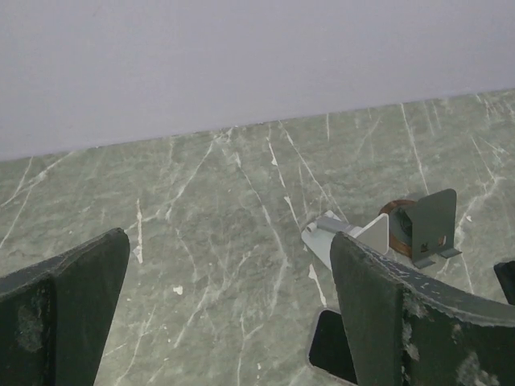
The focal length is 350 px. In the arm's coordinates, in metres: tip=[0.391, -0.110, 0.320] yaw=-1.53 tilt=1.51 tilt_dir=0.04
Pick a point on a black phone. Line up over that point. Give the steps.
Black phone: pixel (329, 355)
Going straight down, the gripper lands at: (229, 365)
Gap right in the image ~ 0.117 m
Gap up in the image ~ 0.010 m
Image right, in the arm's axes = (cos(yaw), sin(yaw)) = (cos(-1.53), sin(-1.53)) = (0.041, -0.999)
Image up, in the arm's axes = (-sin(yaw), cos(yaw)) = (0.999, 0.041)
Move = gap right * image right + gap up * image up = 0.117 * (0.041, -0.999) + 0.010 * (0.999, 0.041) = (0.015, -0.116) m
Goal = tip + move = (0.391, -0.110) + (0.015, -0.116) = (0.406, -0.226) m
Distance to move = sqrt(0.015**2 + (-0.116)**2) = 0.117 m
Lined up already (within 0.02 m)? 0.117 >= 0.02, so no
